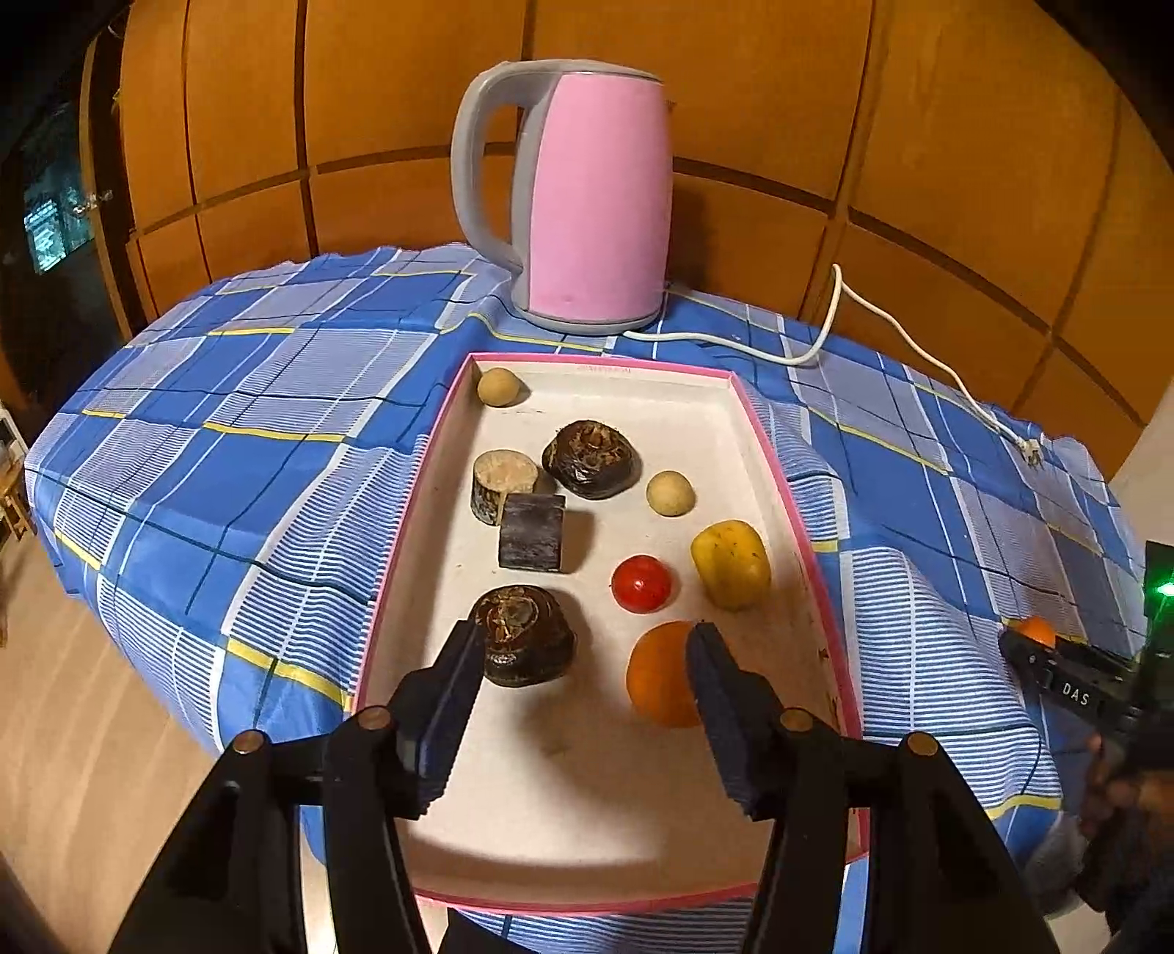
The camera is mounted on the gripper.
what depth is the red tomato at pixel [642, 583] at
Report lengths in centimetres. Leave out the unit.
18.9
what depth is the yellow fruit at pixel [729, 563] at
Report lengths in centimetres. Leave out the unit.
20.1
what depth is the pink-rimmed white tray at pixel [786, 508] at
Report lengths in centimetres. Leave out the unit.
22.1
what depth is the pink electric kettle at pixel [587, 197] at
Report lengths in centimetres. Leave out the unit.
28.7
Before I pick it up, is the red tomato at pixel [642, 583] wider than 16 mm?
Yes.
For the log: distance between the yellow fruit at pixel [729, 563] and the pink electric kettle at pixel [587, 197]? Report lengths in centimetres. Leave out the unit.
28.7
